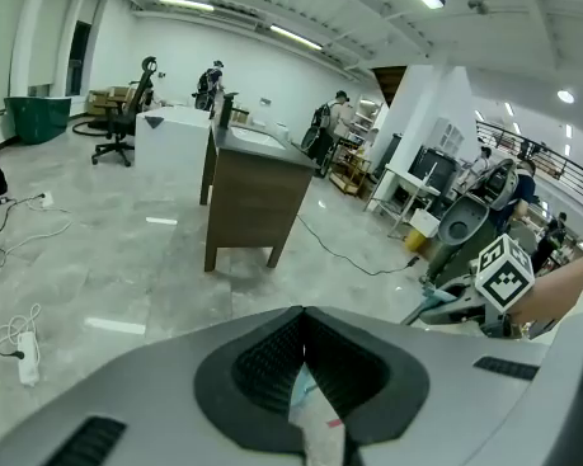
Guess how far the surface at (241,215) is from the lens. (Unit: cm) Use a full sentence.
The photo places the surface at (241,215) at a depth of 92 centimetres.
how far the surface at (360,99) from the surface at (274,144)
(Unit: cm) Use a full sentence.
The straight-line distance between the surface at (360,99) and the surface at (274,144) is 561 centimetres.
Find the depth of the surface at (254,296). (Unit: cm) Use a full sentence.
By my estimate, the surface at (254,296) is 107 centimetres from the camera.
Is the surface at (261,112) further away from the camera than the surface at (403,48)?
Yes.
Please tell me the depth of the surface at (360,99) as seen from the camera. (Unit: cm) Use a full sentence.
From the lens, the surface at (360,99) is about 476 centimetres away.
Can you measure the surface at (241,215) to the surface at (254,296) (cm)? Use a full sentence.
The distance of the surface at (241,215) from the surface at (254,296) is about 47 centimetres.
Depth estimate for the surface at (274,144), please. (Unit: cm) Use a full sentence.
The distance between the camera and the surface at (274,144) comes out to 95 centimetres.
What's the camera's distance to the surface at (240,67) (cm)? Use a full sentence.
Looking through the camera, the surface at (240,67) is about 362 centimetres away.
